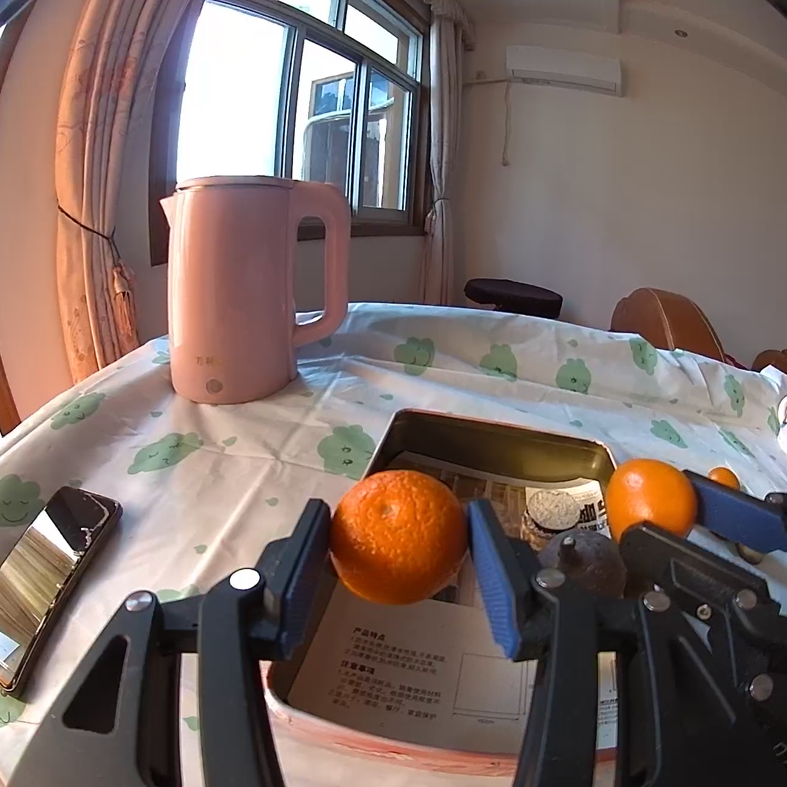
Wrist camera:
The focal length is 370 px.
> Would the pink kettle have to move rightward in the picture to reach its centre?
Yes
> If the pink kettle were pushed sideways toward the image's nearest edge, would it go left or right?
Left
> If the pink kettle and the small orange at (399, 534) were towed in a line straight toward the camera, would the pink kettle be in front?
No
> If the items were listed from top to bottom as they appear in the image, would the pink kettle come after the small orange at (399, 534)?
No
> In a depth visualization where nearer surfaces are drawn brighter, which would appear darker, the small orange at (399, 534) or the pink kettle?
The pink kettle
> Which of the small orange at (399, 534) or the pink kettle has the larger y coordinate if y increases downward in the image?
The small orange
